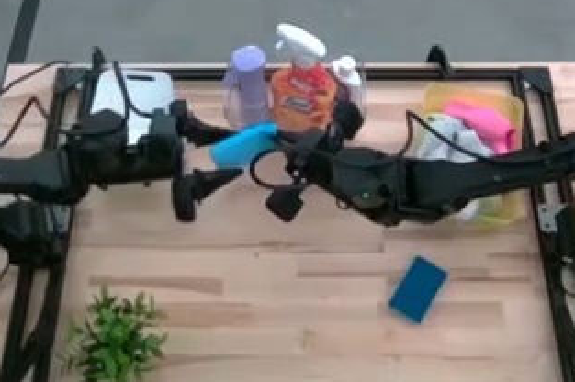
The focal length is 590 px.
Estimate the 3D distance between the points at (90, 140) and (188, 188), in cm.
14.0
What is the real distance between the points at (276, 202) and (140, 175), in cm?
20.2
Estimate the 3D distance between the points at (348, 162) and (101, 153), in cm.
31.6
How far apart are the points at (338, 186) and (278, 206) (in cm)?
8.5
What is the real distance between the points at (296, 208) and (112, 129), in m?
0.27
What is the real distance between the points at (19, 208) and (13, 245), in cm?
5.7
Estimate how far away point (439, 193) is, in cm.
72.5
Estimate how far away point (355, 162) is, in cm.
69.4
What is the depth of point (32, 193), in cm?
79.8
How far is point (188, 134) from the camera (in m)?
0.89
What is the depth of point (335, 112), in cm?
80.8
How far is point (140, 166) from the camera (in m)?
0.81
